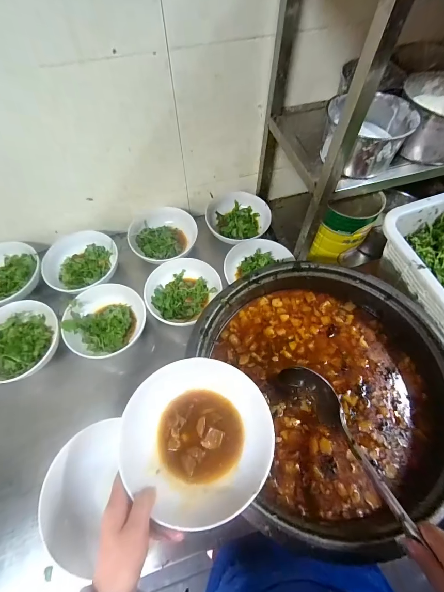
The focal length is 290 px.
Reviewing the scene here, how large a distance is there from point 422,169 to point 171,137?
53.1cm

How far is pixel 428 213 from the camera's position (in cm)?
63.5

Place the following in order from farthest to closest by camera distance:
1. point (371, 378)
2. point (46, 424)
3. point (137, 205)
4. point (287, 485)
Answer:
point (137, 205)
point (46, 424)
point (371, 378)
point (287, 485)

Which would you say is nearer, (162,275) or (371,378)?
(371,378)

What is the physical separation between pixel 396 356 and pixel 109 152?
72.9 cm

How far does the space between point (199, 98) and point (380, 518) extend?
80.5cm

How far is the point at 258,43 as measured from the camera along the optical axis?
0.550 meters

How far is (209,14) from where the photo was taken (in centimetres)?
49.7

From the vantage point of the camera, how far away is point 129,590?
27.7 centimetres

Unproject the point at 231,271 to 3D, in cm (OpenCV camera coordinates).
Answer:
(2.4, -6.1, 73.8)

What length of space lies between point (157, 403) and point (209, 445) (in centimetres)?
9.2

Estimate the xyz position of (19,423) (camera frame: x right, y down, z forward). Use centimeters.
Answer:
(-42.4, 26.7, 60.4)

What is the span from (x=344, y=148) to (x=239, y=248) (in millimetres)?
342

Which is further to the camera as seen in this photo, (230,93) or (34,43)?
(230,93)

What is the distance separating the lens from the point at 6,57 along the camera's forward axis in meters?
0.457

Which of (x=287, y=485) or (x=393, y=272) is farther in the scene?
(x=393, y=272)

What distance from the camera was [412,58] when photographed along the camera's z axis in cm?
65.0

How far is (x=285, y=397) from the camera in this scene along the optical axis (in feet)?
1.655

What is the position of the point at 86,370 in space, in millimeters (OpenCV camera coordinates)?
(-301, 165, 643)

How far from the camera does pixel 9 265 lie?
755mm

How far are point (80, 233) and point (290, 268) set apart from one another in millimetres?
553

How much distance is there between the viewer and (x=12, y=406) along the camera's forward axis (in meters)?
0.615

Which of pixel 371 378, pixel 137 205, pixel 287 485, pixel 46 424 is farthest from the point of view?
pixel 137 205
